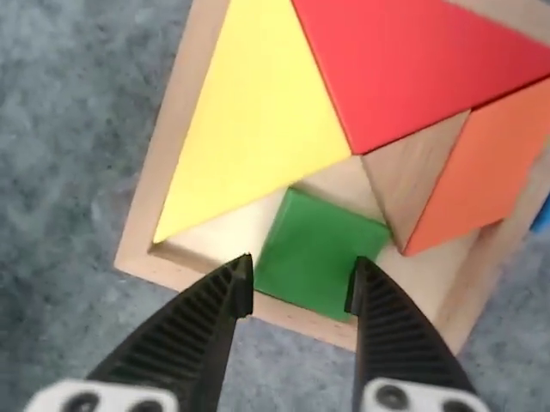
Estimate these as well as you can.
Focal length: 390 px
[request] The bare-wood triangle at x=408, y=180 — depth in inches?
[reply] Roughly 4.7 inches.
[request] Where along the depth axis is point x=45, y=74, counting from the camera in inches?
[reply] That's 4.8 inches.
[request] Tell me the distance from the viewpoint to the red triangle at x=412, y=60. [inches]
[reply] Depth: 4.3 inches.
